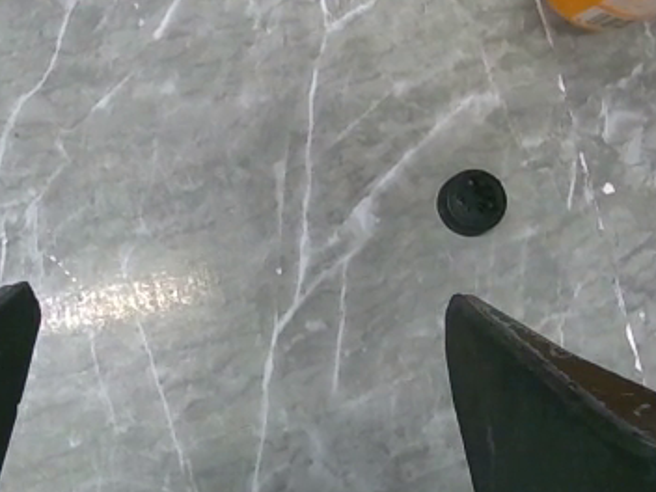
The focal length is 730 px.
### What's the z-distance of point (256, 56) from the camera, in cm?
Approx. 34.8 centimeters

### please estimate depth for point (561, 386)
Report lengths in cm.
Approx. 10.2 centimeters

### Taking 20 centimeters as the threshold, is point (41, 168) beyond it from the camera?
Yes

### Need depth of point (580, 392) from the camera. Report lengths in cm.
Approx. 9.9 centimeters

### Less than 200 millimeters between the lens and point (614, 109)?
No

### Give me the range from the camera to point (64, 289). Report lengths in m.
Approx. 0.317 meters

